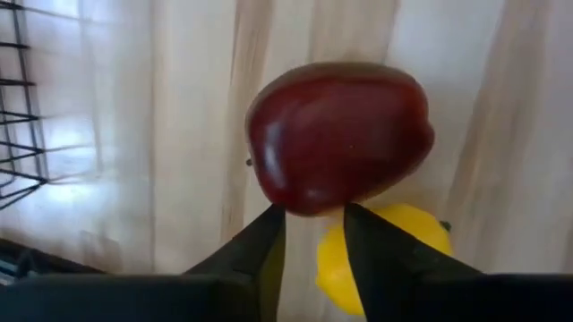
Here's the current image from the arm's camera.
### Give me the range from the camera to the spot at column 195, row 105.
17.9 cm

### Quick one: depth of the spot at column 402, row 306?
6.2 cm

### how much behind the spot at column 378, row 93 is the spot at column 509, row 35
2.7 cm

